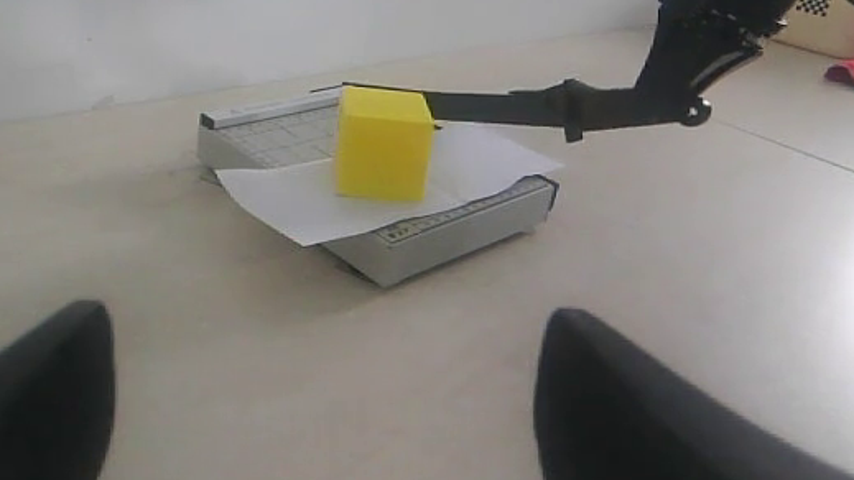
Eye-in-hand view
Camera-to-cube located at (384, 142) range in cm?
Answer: 53.5 centimetres
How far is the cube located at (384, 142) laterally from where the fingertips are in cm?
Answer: 4.2 centimetres to the right
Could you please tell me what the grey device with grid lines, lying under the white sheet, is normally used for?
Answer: Cutting or trimming paper
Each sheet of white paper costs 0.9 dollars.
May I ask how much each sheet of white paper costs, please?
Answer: 0.9 dollars
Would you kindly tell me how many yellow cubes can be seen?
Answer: There is one yellow cube.
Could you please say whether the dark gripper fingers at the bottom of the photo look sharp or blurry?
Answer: Blurry
